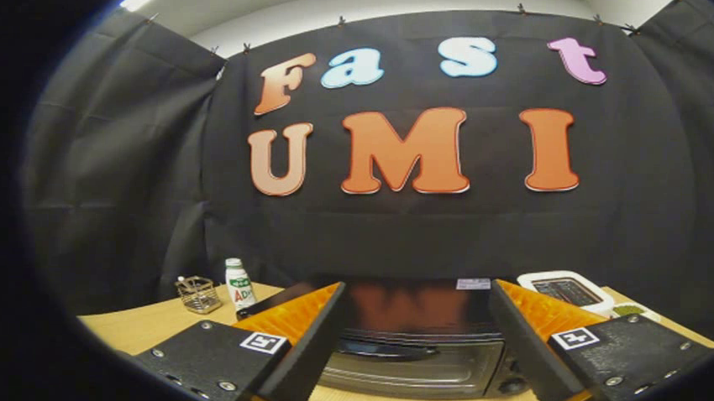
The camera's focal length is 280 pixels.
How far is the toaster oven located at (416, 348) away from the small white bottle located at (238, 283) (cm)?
48.3
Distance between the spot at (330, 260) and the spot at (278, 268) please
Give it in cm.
24.8
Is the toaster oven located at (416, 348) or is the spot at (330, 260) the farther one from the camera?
spot at (330, 260)
